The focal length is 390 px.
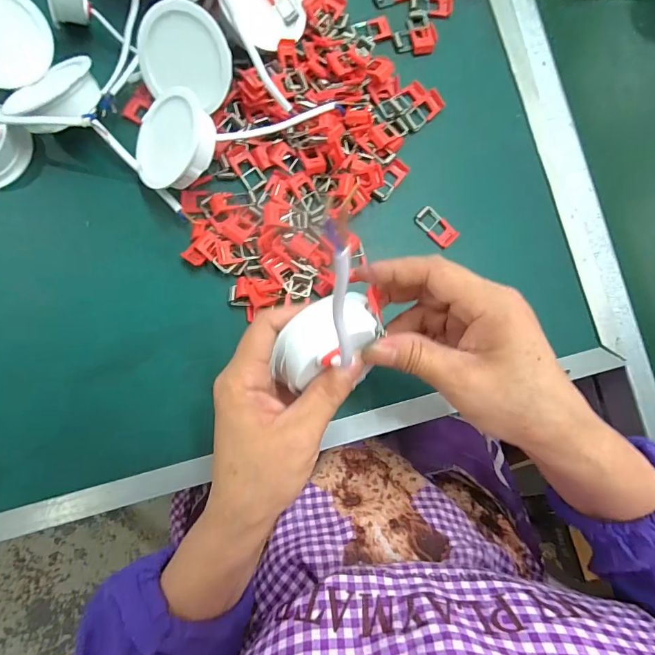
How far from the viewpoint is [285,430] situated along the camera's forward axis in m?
0.197

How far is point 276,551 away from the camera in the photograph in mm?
296

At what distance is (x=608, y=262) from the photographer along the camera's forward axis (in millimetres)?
349

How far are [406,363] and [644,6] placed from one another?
1.466 ft

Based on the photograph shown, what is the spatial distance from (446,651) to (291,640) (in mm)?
77

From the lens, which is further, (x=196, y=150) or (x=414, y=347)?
(x=196, y=150)

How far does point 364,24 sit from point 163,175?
0.721 feet

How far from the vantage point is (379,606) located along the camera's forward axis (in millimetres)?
216

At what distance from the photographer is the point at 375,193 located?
32.8 cm

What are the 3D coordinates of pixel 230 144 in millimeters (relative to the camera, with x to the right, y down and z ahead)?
(-79, -148, 319)

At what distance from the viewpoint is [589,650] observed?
0.185 m

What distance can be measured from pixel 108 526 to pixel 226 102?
3.543ft

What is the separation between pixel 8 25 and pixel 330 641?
460mm

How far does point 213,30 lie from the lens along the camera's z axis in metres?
0.278

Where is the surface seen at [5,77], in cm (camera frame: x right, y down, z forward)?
(-24.5, -19.0, 29.2)

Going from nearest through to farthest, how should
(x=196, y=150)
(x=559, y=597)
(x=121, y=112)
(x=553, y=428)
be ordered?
(x=553, y=428)
(x=559, y=597)
(x=196, y=150)
(x=121, y=112)

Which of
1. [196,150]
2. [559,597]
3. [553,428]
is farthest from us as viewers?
[196,150]

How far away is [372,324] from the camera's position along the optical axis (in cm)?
22.0

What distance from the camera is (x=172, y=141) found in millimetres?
286

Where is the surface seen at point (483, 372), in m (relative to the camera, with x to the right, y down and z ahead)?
(0.078, 0.022, 0.198)

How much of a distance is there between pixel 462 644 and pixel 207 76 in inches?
15.24

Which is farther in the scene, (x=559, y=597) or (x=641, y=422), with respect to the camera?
(x=641, y=422)

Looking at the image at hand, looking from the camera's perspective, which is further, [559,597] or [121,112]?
[121,112]
